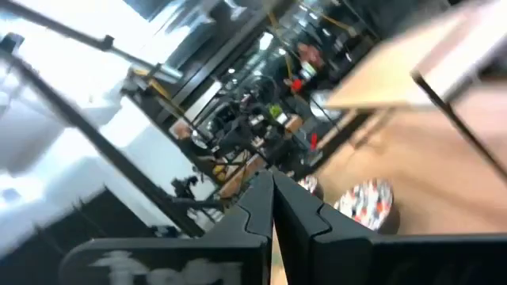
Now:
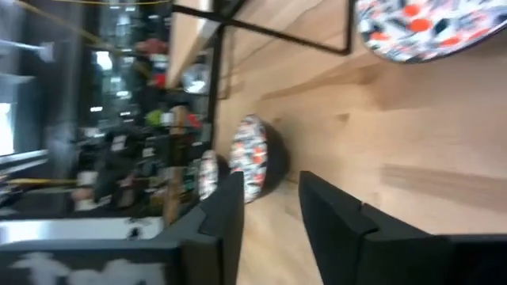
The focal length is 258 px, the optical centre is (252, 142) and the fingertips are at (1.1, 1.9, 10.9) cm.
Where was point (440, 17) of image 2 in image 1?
out of view
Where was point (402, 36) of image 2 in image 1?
out of view
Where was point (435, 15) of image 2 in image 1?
out of view
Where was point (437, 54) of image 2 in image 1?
out of view
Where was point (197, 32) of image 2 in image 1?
[405, 97]
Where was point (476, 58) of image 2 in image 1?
out of view
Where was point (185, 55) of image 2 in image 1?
[367, 102]
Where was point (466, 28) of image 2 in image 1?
out of view
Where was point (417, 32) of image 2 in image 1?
out of view
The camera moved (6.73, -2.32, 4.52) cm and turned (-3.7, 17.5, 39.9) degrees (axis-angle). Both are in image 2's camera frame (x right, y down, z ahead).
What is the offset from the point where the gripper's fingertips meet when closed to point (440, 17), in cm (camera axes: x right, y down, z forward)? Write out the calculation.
Match in image 1: out of view, so can't triangulate
Depth ≈ 16.8 cm
Right of the camera ≈ 12.4 cm
Down from the camera ≈ -8.3 cm
From the fingertips = (right, down, depth) − fingertips = (12.4, -8.3, 16.8) − (1.1, 1.9, 10.9) = (11.3, -10.2, 5.9) cm
Between the fingers? no
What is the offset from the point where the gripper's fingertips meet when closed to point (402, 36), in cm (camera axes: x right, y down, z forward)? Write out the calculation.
Match in image 1: out of view, so can't triangulate
Depth ≈ 17.1 cm
Right of the camera = (x − centre x) × depth / focal length = (402 − 252) × 17.1 / 258 = 9.9 cm
Down from the camera = (y − centre y) × depth / focal length = (36 − 142) × 17.1 / 258 = -7.0 cm
From the fingertips = (right, down, depth) − fingertips = (9.9, -7.0, 17.1) − (1.1, 1.9, 10.9) = (8.8, -8.9, 6.2) cm
Between the fingers? no
